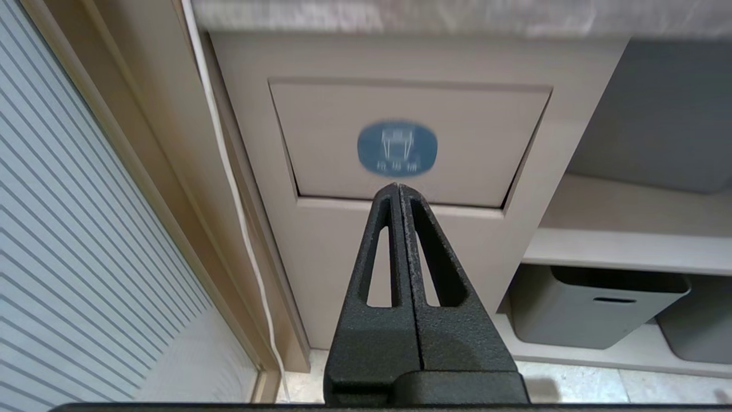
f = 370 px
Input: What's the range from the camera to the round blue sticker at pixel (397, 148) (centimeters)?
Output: 47.6
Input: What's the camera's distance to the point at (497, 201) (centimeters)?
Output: 53.4
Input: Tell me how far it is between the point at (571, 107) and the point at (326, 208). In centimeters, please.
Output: 34.0
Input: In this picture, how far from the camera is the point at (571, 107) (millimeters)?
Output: 399
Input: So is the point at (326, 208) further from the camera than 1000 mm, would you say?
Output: no
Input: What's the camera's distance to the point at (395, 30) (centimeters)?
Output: 32.2
